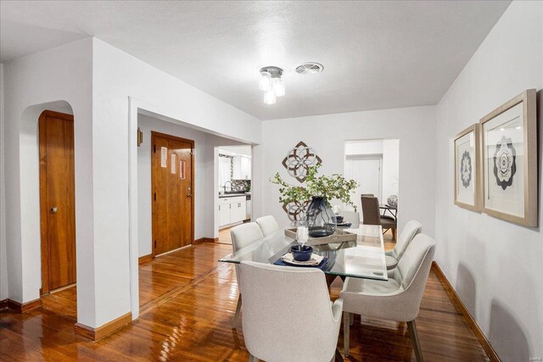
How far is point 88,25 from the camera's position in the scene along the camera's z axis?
1.93m

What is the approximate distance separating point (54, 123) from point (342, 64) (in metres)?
3.06

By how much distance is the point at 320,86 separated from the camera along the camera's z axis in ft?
10.4

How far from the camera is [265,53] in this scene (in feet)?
7.69

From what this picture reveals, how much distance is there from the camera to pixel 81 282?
2186mm

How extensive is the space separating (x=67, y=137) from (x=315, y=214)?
9.39 ft

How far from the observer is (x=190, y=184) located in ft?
16.8

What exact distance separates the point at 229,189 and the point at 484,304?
6.98 metres

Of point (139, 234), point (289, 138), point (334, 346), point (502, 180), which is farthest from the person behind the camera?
point (289, 138)

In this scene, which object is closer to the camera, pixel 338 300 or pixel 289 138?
pixel 338 300

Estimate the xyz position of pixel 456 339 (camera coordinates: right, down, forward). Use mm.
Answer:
(1438, 1236, 2143)

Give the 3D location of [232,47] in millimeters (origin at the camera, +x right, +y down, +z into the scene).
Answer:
(-320, -1086, 2229)

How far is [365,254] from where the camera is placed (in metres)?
2.02

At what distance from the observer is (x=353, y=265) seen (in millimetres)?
1761

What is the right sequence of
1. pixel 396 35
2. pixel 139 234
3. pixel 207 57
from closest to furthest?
1. pixel 396 35
2. pixel 207 57
3. pixel 139 234

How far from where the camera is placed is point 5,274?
268cm

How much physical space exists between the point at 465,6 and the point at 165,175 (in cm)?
419

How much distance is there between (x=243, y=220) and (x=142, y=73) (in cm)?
599

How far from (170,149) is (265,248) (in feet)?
10.4

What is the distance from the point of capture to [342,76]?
287 centimetres

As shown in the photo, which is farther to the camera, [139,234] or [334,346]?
[139,234]

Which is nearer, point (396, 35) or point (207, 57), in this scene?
point (396, 35)

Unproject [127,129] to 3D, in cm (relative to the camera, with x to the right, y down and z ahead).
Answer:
(-124, -45, 237)
